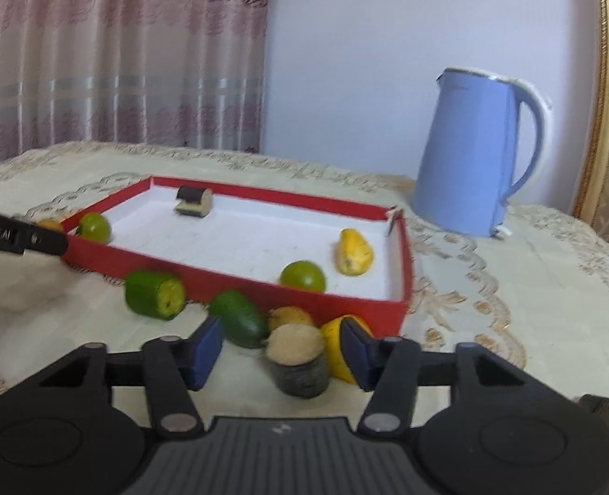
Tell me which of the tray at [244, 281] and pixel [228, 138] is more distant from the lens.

Pixel [228, 138]

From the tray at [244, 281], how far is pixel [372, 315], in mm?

Roughly 90 millimetres

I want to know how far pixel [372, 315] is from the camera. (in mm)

Roughly 230 millimetres

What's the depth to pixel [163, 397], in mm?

Roughly 63 millimetres

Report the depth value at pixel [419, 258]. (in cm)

Roughly 37 centimetres

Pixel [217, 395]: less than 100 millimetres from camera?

No

